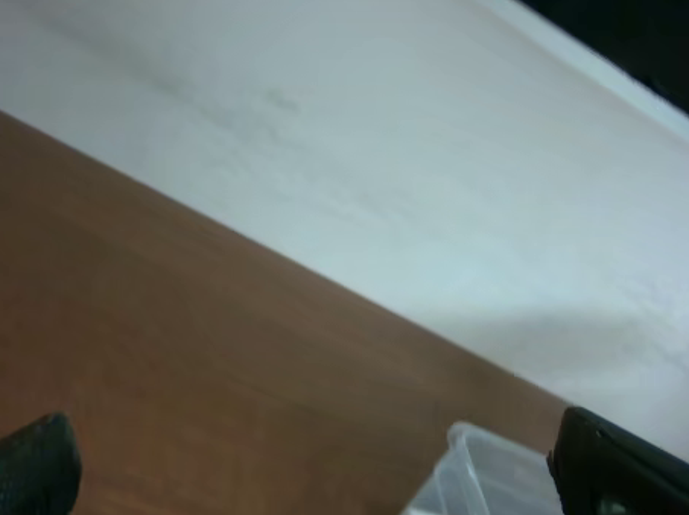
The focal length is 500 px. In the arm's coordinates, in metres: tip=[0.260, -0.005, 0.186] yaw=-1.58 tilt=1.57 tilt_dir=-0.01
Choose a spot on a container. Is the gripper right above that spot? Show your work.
Container: at (507, 505)
Spot straight below the gripper: below the image
Offset right in the image ~ 0.241 m
Offset up in the image ~ 0.174 m
Image right, in the arm's axes = (cos(yaw), sin(yaw)) = (cos(-1.58), sin(-1.58)) = (-0.009, -1.000)
Image up, in the arm's axes = (-sin(yaw), cos(yaw)) = (1.000, -0.009)
Move = offset right * image right + offset up * image up = 0.241 * (-0.009, -1.000) + 0.174 * (1.000, -0.009) = (0.172, -0.243) m
Goal = tip + move = (0.260, -0.005) + (0.172, -0.243) = (0.432, -0.248) m
Length of the move = sqrt(0.172**2 + (-0.243)**2) = 0.298 m
Lined up (within 0.02 m)? 0.298 >= 0.02, so no
